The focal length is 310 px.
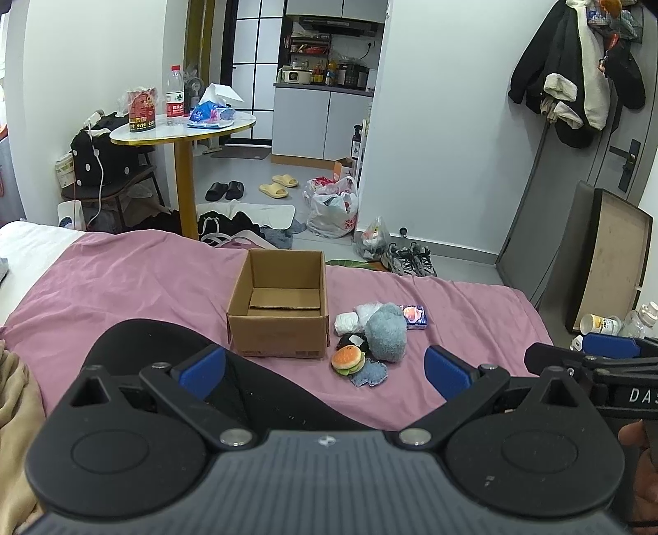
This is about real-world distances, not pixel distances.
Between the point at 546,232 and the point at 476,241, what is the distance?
467mm

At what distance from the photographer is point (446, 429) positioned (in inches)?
2.42

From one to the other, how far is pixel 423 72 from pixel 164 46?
4.262ft

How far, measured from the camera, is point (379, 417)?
1.315ft

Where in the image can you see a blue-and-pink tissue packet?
[415,315]

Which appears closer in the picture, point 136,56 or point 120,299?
point 120,299

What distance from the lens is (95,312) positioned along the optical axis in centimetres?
48.7

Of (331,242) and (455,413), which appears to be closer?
(455,413)

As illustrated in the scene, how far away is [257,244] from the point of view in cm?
137.6

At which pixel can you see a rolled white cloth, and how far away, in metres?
(346,323), 0.542 metres

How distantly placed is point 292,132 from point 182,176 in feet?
5.470

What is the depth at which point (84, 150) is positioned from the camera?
0.953 metres

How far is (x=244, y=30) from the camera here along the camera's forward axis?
2241 millimetres

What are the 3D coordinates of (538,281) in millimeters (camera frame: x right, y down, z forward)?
(1034, 36, 1222)

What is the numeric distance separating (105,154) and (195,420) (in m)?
1.442

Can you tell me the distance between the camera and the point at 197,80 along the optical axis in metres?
2.379

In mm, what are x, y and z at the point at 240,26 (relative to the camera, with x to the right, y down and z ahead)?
(-847, -2469, 2215)

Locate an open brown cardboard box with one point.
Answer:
(279, 313)

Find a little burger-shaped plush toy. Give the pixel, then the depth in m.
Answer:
[348,359], 0.457 m

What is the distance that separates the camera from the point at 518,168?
51.36 inches

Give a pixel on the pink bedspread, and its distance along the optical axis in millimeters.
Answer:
(460, 296), 639 millimeters

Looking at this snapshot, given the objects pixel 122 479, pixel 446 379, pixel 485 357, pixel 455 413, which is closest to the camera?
pixel 122 479
